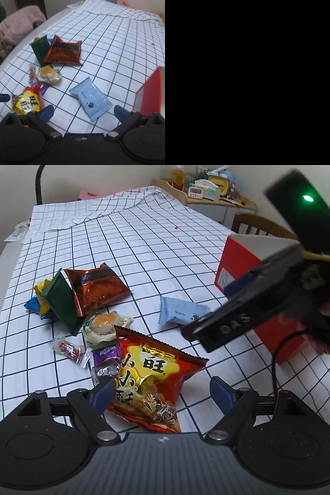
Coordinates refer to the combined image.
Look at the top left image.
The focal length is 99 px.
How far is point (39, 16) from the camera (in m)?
0.76
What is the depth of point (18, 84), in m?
0.24
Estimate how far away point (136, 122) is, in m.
0.07
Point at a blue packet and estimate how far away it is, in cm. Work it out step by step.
Location: (90, 97)
Edges: (79, 83), (103, 114)
Span in pixels = sqrt((103 - 79)^2 + (114 - 83)^2) = 39 px
Actual span: about 8.7 cm
Depth = focal length * actual span / span in pixels = 99 * 8.7 / 39 = 22.1 cm
